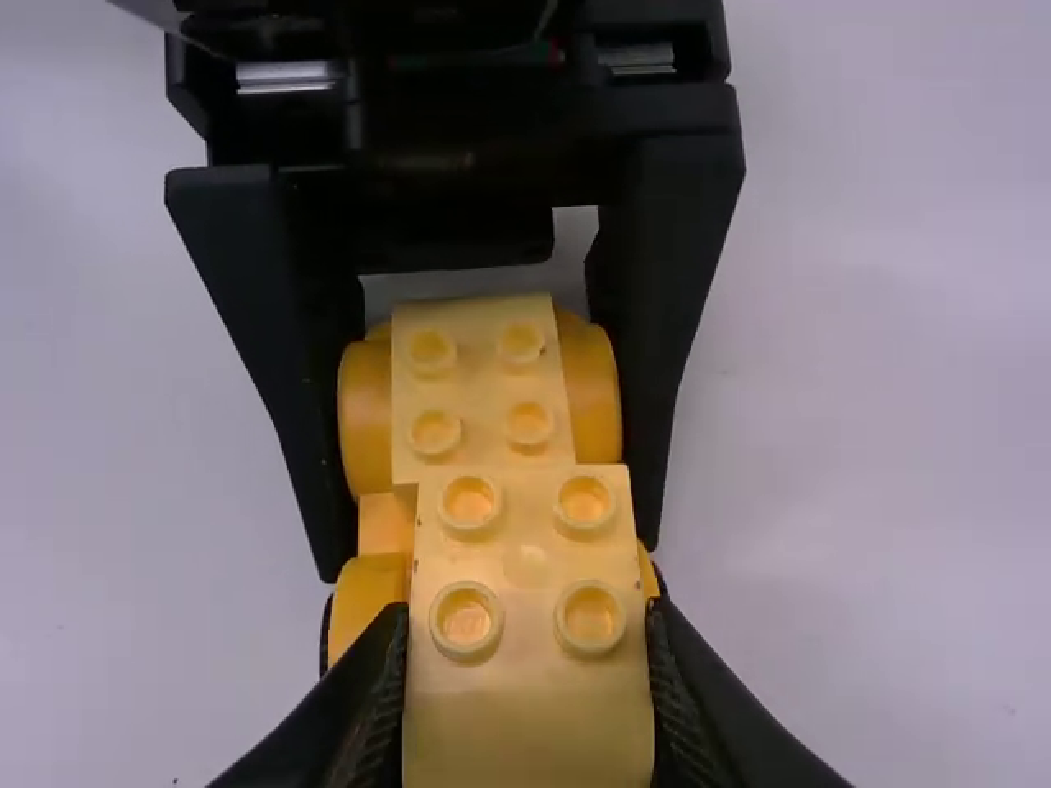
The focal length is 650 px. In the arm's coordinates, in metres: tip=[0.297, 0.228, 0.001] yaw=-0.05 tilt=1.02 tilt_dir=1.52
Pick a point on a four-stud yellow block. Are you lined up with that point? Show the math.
Four-stud yellow block: pixel (529, 642)
Spot straight below the gripper: (532, 637)
Offset right in the image ~ -0.001 m
Offset up in the image ~ -0.002 m
Image right, in the arm's axes = (cos(yaw), sin(yaw)) = (cos(-0.05), sin(-0.05)) = (0.999, -0.050)
Image up, in the arm's axes = (-sin(yaw), cos(yaw)) = (0.050, 0.999)
Move = offset right * image right + offset up * image up = -0.001 * (0.999, -0.050) + (-0.002) * (0.050, 0.999) = (-0.001, -0.002) m
New position = tip + move = (0.297, 0.228) + (-0.001, -0.002) = (0.296, 0.226) m
Distance to move = sqrt((-0.001)**2 + (-0.002)**2) = 0.002 m
Lined up (within 0.02 m)? 0.002 < 0.02, so yes
